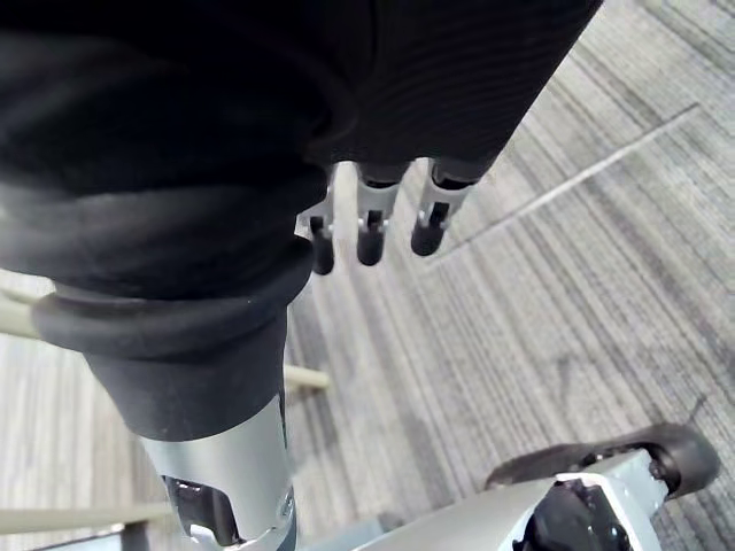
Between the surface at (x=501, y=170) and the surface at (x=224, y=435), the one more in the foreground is the surface at (x=224, y=435).
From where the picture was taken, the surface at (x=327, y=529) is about 48.4 centimeters away.
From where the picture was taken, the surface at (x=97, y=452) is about 87.0 centimeters away.
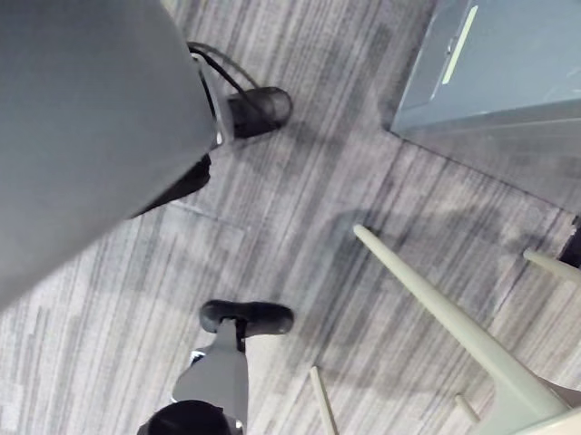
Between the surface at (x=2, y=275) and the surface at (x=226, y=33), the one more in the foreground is the surface at (x=2, y=275).
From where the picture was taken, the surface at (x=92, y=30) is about 9.8 centimeters away.
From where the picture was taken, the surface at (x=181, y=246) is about 63.2 centimeters away.
